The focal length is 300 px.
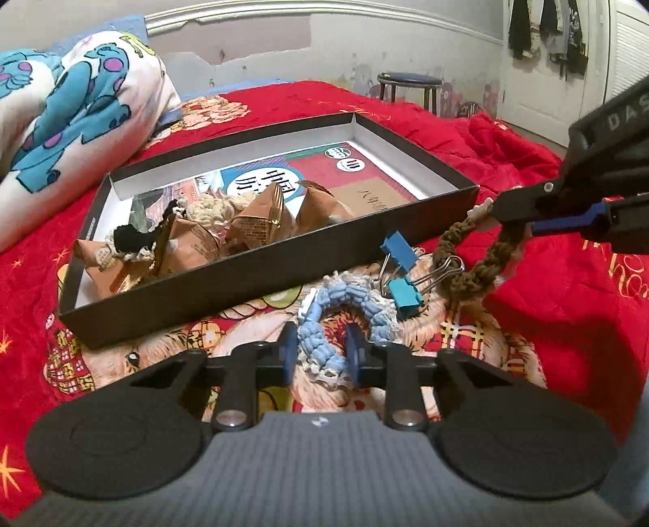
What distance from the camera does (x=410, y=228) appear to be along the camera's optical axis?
0.208 meters

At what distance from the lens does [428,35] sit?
1.467 metres

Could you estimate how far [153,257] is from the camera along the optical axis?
180 mm

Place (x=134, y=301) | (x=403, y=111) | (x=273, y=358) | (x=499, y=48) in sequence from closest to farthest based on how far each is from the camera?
(x=273, y=358), (x=134, y=301), (x=403, y=111), (x=499, y=48)

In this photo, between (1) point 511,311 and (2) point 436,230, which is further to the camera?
(2) point 436,230

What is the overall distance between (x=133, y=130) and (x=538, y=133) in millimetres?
3019

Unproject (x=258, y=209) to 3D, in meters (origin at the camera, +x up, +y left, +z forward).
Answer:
(0.031, 0.040, 0.193)

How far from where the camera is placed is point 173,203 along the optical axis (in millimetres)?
202

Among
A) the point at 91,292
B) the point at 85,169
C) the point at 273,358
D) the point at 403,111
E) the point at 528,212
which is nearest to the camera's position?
the point at 273,358

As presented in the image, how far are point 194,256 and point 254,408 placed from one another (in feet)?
0.444

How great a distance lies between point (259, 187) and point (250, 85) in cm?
78.9

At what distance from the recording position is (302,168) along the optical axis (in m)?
0.316

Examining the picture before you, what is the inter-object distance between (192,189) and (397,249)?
0.223m

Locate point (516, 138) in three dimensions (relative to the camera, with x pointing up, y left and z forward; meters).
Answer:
(0.165, -0.271, 0.328)

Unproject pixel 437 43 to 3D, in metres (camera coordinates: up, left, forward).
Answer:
(1.431, -0.783, 1.538)

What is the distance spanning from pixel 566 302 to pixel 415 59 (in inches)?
75.28

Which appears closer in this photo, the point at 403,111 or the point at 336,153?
the point at 336,153

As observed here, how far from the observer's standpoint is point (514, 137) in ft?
1.088

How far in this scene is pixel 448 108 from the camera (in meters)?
1.926

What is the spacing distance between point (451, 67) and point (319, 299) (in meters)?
2.297

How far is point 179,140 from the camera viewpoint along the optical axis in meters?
0.447

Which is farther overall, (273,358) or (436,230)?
(436,230)

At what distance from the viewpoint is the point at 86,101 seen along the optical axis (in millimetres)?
294
